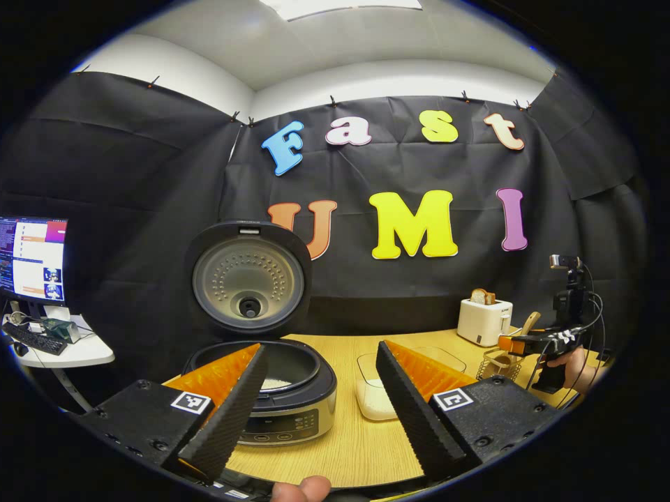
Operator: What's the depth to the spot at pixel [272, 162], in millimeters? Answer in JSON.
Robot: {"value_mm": 984}
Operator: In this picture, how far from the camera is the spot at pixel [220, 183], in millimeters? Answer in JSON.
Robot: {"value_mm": 982}
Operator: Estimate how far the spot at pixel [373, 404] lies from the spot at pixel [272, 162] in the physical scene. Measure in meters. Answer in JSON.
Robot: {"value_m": 1.122}
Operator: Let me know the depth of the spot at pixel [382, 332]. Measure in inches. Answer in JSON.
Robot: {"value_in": 31.2}
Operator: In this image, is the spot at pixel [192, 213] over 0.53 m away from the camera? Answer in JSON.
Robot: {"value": true}
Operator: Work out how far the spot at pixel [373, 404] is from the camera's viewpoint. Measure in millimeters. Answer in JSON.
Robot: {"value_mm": 271}
